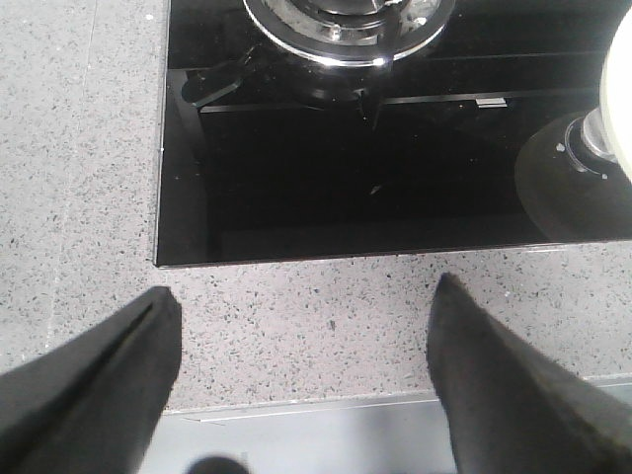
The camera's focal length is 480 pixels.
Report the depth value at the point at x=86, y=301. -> About 11.7 in.
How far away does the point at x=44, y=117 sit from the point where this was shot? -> About 13.8 in.
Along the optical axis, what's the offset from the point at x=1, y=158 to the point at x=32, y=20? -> About 2.0 in.
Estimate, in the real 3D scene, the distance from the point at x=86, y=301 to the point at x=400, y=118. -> About 9.6 in.
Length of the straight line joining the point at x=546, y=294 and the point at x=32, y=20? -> About 17.0 in.
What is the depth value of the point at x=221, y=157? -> About 13.4 in.
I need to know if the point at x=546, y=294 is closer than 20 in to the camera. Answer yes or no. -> Yes.
